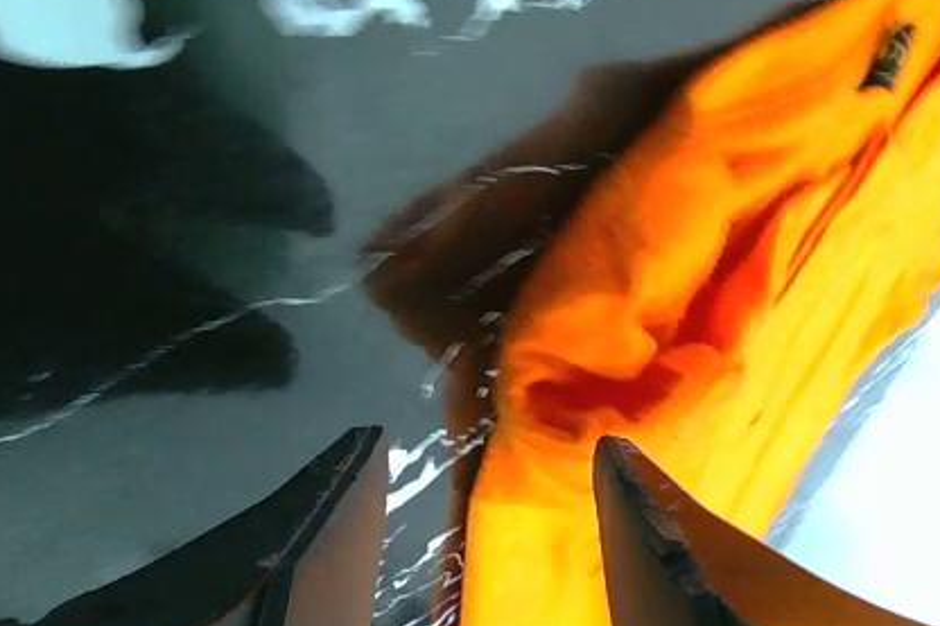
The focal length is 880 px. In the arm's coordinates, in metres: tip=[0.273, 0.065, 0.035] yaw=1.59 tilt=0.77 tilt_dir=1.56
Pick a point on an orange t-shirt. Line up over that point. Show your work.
Orange t-shirt: at (791, 238)
Going straight down, the gripper lands at: (392, 362)
Gap right in the image ≈ 0.111 m
Gap up in the image ≈ -0.029 m, after correcting for the viewing angle (in raw pixels, the point is above the landing spot)
Image right, in the arm's axes = (cos(yaw), sin(yaw)) = (cos(1.59), sin(1.59)) = (-0.019, 1.000)
Image up, in the arm's axes = (-sin(yaw), cos(yaw)) = (-1.000, -0.019)
Move = gap right × image right + gap up × image up = 0.111 × (-0.019, 1.000) + (-0.029) × (-1.000, -0.019) = (0.027, 0.112) m
New position = tip + move = (0.273, 0.065) + (0.027, 0.112) = (0.300, 0.177) m
Distance to move = √(0.027² + 0.112²) = 0.115 m
Lined up to begin with (within 0.02 m)? 0.115 ≥ 0.02, so no
